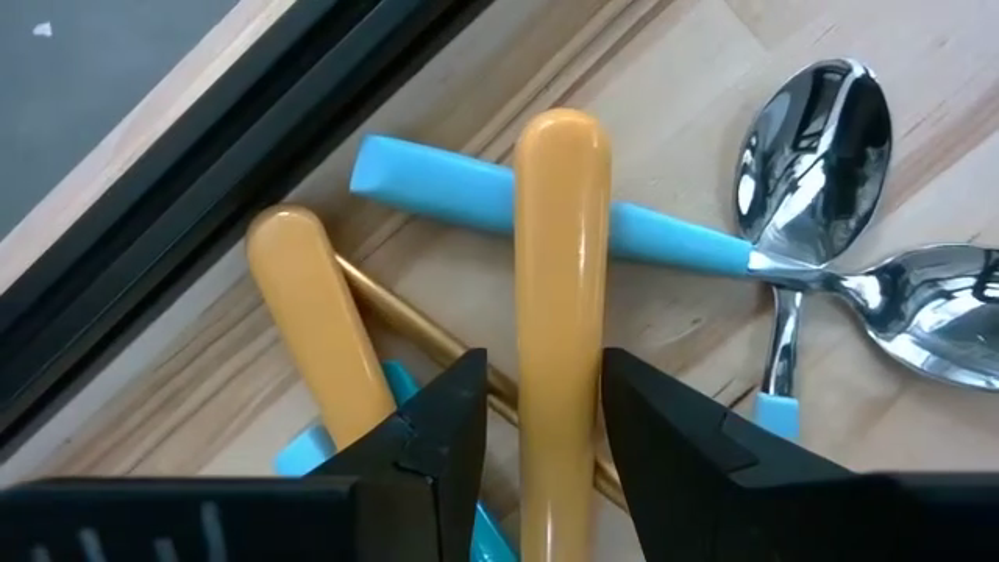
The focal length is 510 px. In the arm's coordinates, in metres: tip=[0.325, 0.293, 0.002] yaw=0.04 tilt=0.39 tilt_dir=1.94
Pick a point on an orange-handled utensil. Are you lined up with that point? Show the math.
Orange-handled utensil: pixel (558, 281)
Going straight down, the gripper lands at: (549, 373)
Error right in the image ≈ 0.003 m
Error up in the image ≈ 0.020 m
Image right, in the arm's axes = (cos(yaw), sin(yaw)) = (cos(0.04), sin(0.04)) = (0.999, 0.040)
Image up, in the arm's axes = (-sin(yaw), cos(yaw)) = (-0.040, 0.999)
Move = error right · image right + error up · image up = 0.003 · (0.999, 0.040) + 0.020 · (-0.040, 0.999) = (0.002, 0.020) m
Goal = tip + move = (0.325, 0.293) + (0.002, 0.020) = (0.327, 0.313) m
Distance to move = √(0.002² + 0.020²) = 0.02010 m
Lined up (within 0.02 m)? 0.02010 ≥ 0.02, so no
